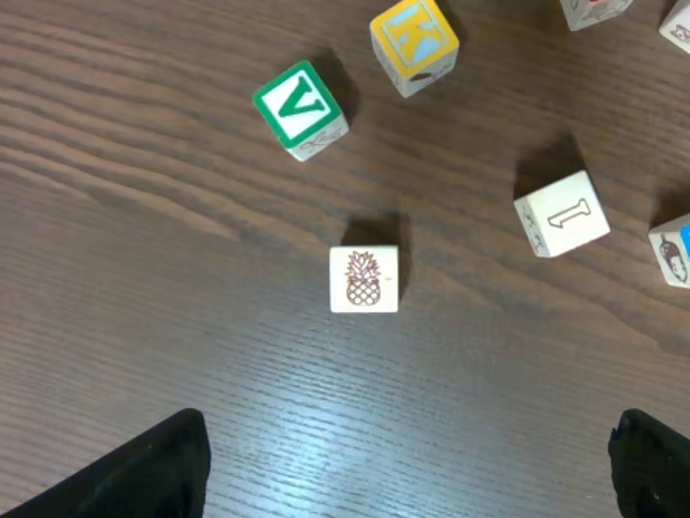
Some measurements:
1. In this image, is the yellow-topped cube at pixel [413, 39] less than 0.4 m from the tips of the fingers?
Yep
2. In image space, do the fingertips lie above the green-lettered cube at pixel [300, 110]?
Nope
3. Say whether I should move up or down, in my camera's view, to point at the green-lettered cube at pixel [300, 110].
Up
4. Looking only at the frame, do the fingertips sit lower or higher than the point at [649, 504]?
Higher
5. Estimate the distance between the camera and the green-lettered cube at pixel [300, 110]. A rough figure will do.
0.22 m
